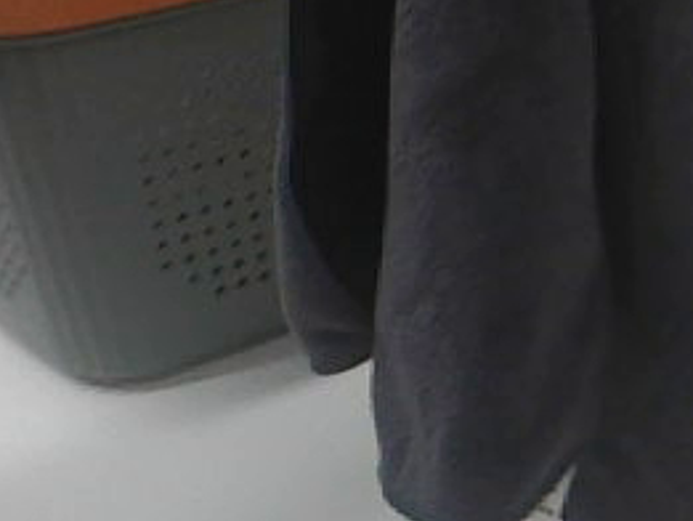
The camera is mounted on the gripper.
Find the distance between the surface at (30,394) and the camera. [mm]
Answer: 497 mm.
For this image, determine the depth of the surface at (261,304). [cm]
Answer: 51.2 cm.
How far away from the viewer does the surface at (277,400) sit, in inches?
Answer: 18.8 in.
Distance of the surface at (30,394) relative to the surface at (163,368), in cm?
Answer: 4.7 cm.
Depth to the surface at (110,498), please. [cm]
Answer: 44.8 cm.
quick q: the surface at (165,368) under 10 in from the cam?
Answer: Nope.
